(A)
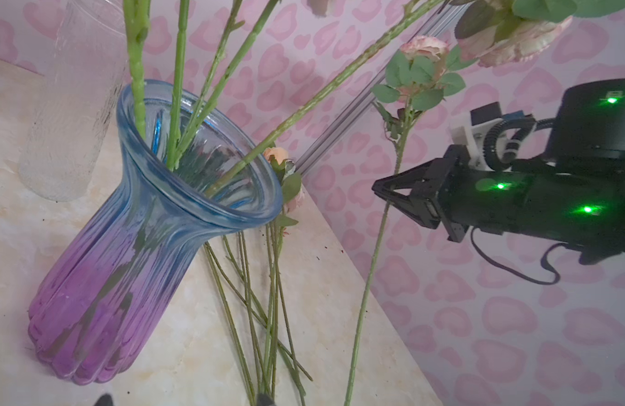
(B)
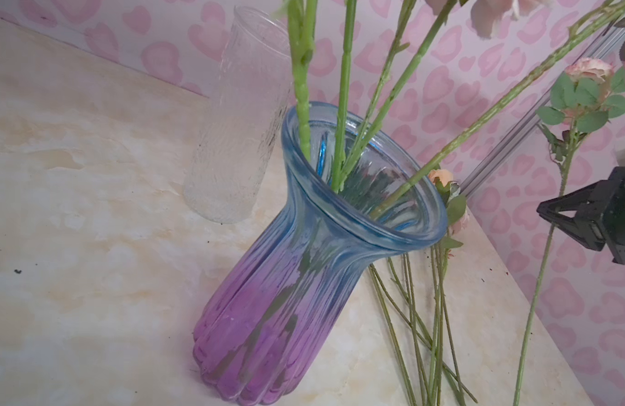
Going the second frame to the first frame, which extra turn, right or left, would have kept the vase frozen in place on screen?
Left
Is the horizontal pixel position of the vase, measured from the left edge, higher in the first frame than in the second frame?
No
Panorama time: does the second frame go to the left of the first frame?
Yes
